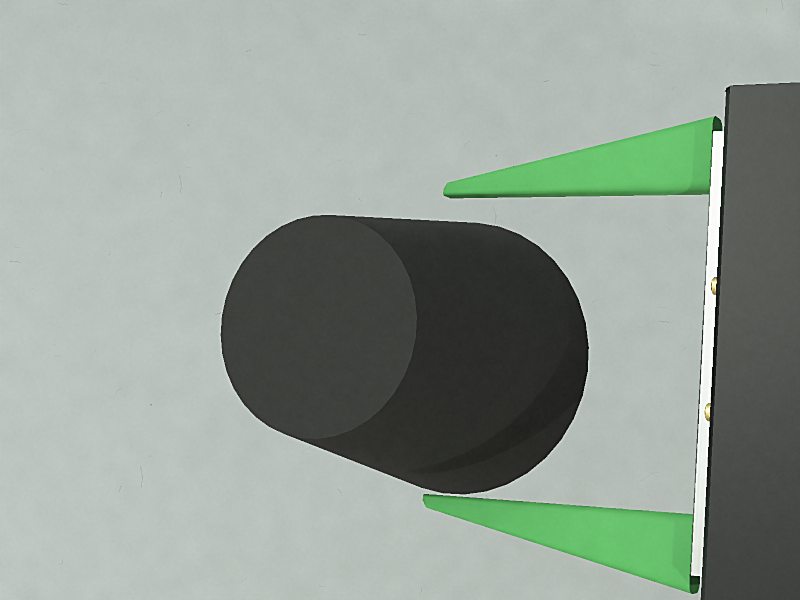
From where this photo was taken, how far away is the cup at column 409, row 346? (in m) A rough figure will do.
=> roughly 0.45 m
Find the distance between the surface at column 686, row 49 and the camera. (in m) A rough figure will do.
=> roughly 2.02 m
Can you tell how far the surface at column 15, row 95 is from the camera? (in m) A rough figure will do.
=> roughly 1.88 m
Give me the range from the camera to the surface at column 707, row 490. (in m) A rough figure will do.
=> roughly 0.45 m
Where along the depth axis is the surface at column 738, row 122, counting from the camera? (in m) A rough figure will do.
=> roughly 0.45 m
